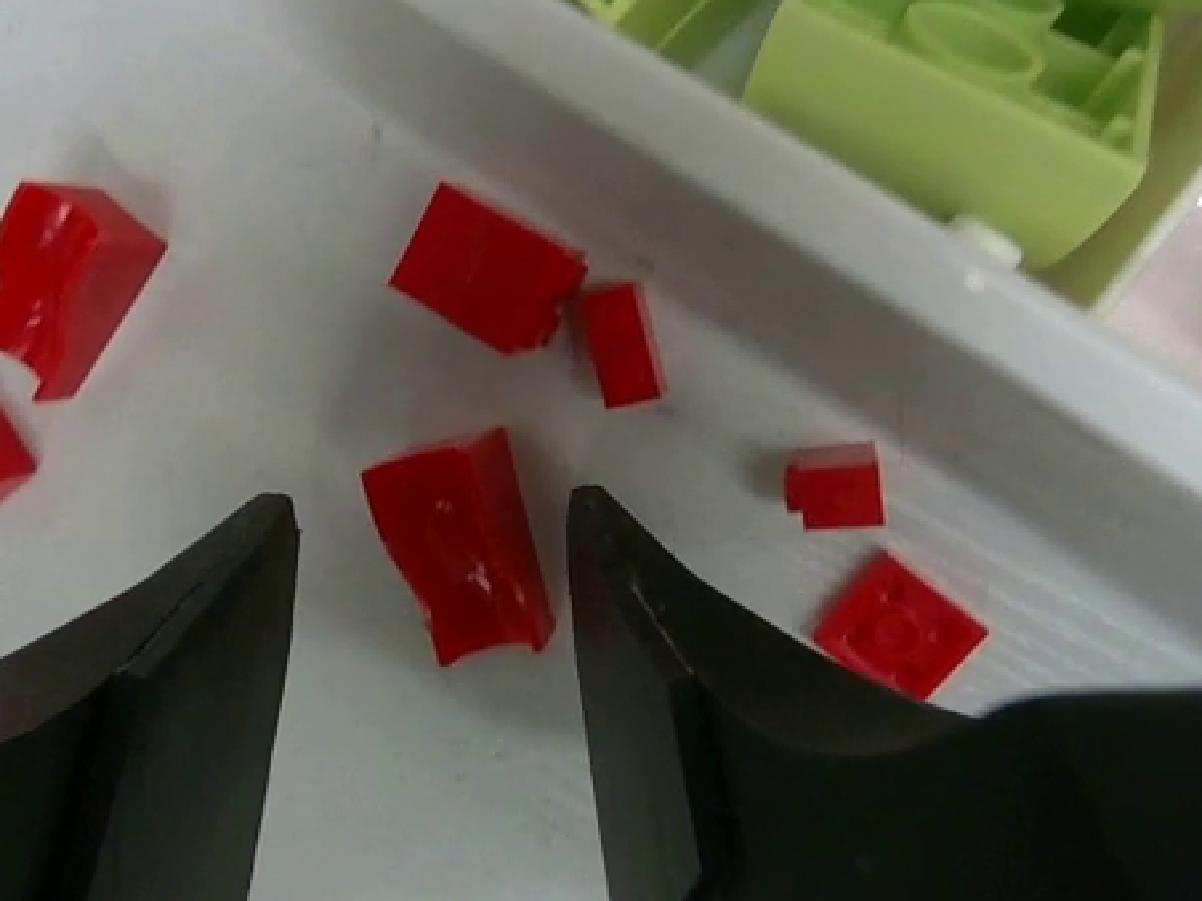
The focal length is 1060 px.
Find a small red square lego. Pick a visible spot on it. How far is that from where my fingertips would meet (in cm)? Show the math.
Where the fingertips would meet: pixel (430, 513), depth ≈ 14.9 cm
Small red square lego: pixel (892, 628), depth ≈ 13.9 cm
Ahead = object depth - fingertip depth = 13.9 - 14.9 = -1.0 cm
Right of the fingertips ≈ 6.2 cm
Down from the fingertips ≈ 1.4 cm
Straight-line distance = √(ahead² + right² + down²) = √((-1.0)² + 6.2² + 1.4²) = 6.4 cm
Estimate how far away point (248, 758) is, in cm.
11.8
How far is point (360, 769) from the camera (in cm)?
16.7
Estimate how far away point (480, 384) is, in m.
0.15
